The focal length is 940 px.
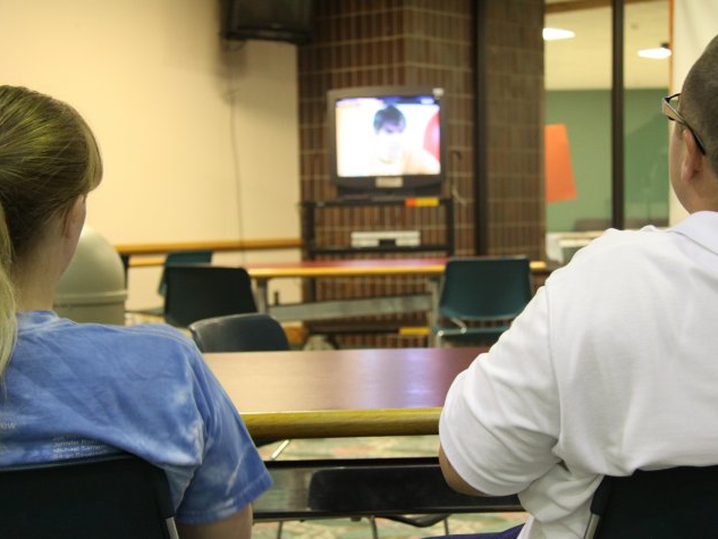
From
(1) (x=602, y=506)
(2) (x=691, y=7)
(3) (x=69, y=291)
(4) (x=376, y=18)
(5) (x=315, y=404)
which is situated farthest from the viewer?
(4) (x=376, y=18)

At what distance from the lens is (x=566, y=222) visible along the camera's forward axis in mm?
6970

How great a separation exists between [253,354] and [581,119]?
5263 mm

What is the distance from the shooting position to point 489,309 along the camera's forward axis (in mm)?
4417

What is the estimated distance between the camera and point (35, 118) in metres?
1.01

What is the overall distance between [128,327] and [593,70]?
6.15 m

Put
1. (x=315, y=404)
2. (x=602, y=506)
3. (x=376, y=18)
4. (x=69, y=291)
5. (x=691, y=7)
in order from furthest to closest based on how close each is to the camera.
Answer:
(x=376, y=18), (x=691, y=7), (x=69, y=291), (x=315, y=404), (x=602, y=506)

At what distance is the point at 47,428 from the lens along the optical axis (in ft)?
3.06

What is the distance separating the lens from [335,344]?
20.3ft

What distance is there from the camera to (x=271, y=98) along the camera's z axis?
7.23 meters

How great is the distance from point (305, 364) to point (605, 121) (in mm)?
5289

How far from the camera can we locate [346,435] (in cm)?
135

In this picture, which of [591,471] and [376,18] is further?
[376,18]

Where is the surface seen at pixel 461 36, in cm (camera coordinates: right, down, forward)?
(75, -172, 690)

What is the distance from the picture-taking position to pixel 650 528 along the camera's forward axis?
2.88ft

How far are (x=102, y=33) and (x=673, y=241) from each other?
595cm

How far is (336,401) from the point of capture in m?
1.43

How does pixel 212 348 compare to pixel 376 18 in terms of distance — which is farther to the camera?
pixel 376 18

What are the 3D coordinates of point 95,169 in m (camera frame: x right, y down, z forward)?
(-0.31, -0.12, 1.09)

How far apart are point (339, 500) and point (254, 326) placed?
2.38 feet

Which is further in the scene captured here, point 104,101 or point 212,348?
point 104,101

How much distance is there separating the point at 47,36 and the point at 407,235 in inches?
103

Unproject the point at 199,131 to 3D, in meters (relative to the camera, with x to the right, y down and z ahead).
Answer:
(-1.17, -1.01, 6.85)
